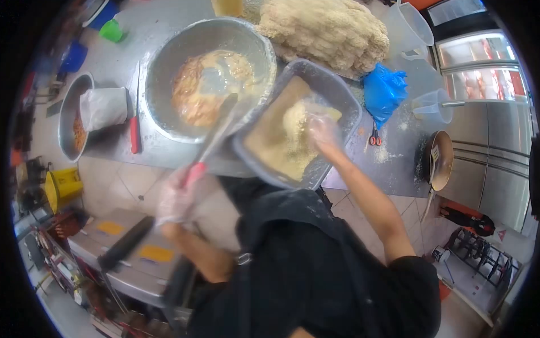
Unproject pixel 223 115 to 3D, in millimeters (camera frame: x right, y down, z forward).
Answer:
(-109, -126, 387)

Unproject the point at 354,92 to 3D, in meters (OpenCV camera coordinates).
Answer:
(0.310, -0.286, 0.547)

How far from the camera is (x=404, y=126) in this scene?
583 millimetres

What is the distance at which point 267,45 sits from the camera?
369mm

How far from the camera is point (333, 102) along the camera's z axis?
20.12 inches

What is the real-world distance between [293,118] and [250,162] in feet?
0.507

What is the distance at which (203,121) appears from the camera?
49.4 cm

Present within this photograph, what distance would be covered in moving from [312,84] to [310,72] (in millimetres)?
59

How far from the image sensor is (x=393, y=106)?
481mm

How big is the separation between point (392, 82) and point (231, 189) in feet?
2.144

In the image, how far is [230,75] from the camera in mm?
493

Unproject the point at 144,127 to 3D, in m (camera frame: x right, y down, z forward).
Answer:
(-0.409, -0.138, 0.449)

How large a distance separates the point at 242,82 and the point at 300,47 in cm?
20.9

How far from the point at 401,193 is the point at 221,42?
924 mm

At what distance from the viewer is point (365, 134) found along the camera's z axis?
57.1cm

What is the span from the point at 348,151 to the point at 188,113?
1.807 feet

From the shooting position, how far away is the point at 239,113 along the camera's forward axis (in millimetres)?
361

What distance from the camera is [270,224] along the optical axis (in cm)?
28.0
